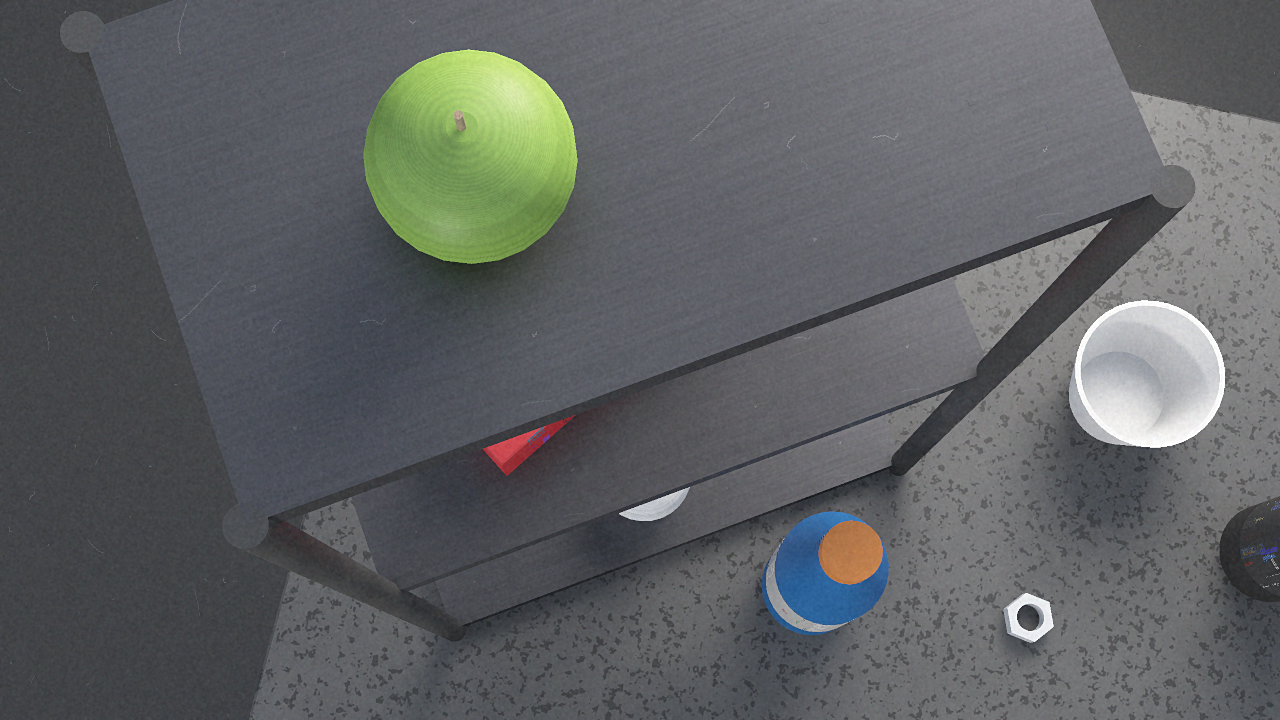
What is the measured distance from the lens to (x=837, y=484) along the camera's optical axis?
44.68 inches

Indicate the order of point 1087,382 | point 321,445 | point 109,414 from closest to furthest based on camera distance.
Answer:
point 321,445 → point 1087,382 → point 109,414

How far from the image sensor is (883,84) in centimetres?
56.3

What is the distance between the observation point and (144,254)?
77.76 inches

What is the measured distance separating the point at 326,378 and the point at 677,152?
12.4cm

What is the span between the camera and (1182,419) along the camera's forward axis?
1115mm

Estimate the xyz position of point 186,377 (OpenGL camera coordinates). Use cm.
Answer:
(-47.5, -1.8, -194.9)

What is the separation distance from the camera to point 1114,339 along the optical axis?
1143 mm

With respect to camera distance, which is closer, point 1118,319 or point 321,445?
point 321,445

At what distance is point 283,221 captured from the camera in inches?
21.84

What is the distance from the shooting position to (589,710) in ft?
3.693

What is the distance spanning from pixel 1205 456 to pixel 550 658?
0.424 m

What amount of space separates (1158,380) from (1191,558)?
0.111 metres

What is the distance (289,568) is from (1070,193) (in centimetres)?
27.3

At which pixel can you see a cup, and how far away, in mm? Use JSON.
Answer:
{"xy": [1146, 376], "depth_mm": 1160}

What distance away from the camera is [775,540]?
3.757 feet

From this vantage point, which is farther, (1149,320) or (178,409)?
(178,409)

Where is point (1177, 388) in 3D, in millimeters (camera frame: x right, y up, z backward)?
(329, -17, -1140)
